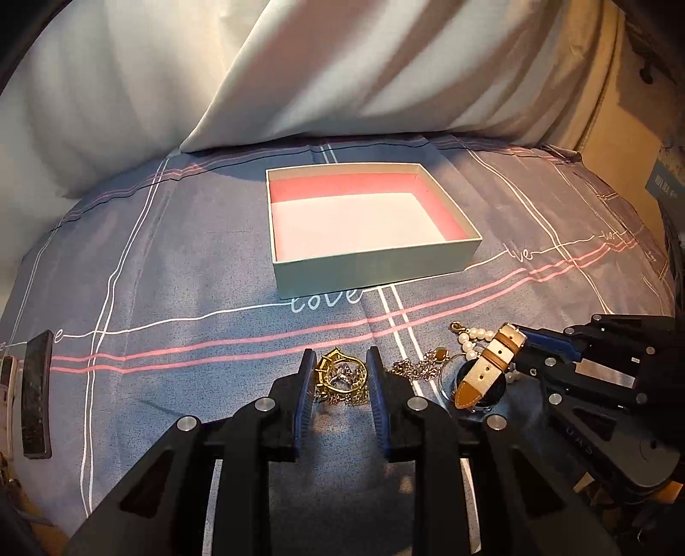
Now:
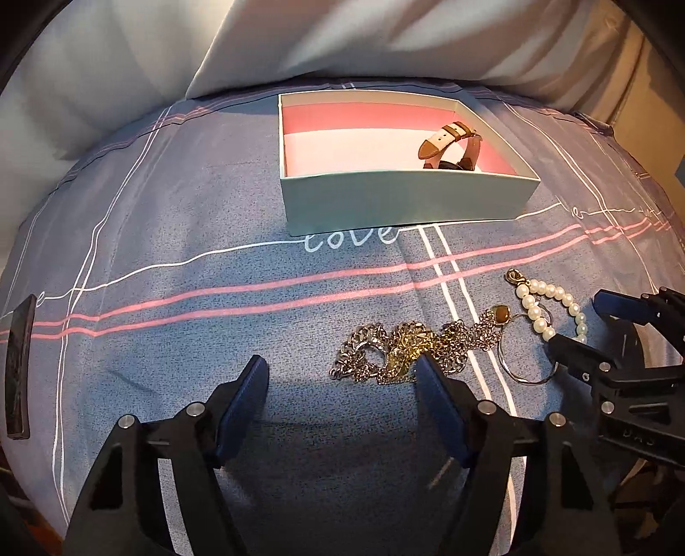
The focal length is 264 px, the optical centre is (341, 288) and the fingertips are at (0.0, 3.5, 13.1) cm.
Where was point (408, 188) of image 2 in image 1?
[369, 262]
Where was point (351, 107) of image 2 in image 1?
[328, 179]
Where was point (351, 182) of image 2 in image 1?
[326, 262]
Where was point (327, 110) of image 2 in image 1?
[308, 181]
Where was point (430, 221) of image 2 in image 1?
[388, 282]
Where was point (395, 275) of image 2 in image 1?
[358, 327]
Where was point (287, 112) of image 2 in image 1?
[273, 184]
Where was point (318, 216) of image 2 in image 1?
[301, 286]
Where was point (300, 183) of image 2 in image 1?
[287, 265]
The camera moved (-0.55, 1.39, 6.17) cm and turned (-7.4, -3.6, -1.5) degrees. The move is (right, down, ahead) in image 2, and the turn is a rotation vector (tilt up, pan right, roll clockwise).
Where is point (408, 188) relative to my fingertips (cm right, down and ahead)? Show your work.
In image 1: (369, 262)
Lens distortion: too large to triangulate
Depth by eye ~ 15.3 cm
Right of the camera ~ 4.2 cm
Down from the camera ~ -6.2 cm
Offset = (right, down, depth) - fingertips = (4.2, -6.2, 15.3) - (0.0, 3.5, 13.1) = (4.2, -9.7, 2.2) cm
Would closing now pinch that exact spot? no
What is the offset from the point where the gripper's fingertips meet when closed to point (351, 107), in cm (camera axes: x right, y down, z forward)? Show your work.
In image 1: (328, 179)
Lens distortion: too large to triangulate
Depth by eye ~ 22.6 cm
Right of the camera ~ 1.0 cm
Down from the camera ~ -18.7 cm
Offset = (right, down, depth) - fingertips = (1.0, -18.7, 22.6) - (0.0, 3.5, 13.1) = (1.0, -22.2, 9.5) cm
Would closing now pinch that exact spot? no
